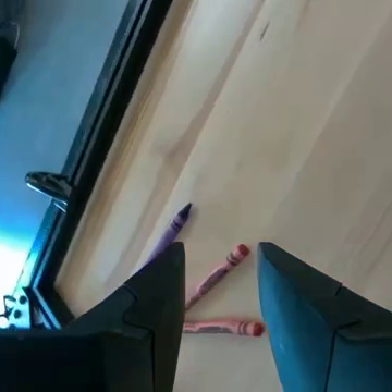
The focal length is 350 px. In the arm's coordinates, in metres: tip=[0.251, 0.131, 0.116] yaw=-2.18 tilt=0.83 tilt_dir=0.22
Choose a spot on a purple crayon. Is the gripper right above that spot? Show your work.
Purple crayon: at (174, 224)
Where the gripper would land: (346, 259)
Offset right in the picture ≈ -0.128 m
Offset up in the picture ≈ 0.028 m
Picture right, in the arm's axes = (cos(yaw), sin(yaw)) = (cos(-2.18), sin(-2.18)) = (-0.572, -0.820)
Picture up, in the arm's axes = (-sin(yaw), cos(yaw)) = (0.820, -0.572)
Move = offset right · picture right + offset up · picture up = -0.128 · (-0.572, -0.820) + 0.028 · (0.820, -0.572) = (0.096, 0.089) m
New position = tip + move = (0.251, 0.131) + (0.096, 0.089) = (0.347, 0.220) m
Distance to move = √(0.096² + 0.089²) = 0.131 m
Lined up (within 0.02 m)? 0.131 ≥ 0.02, so no
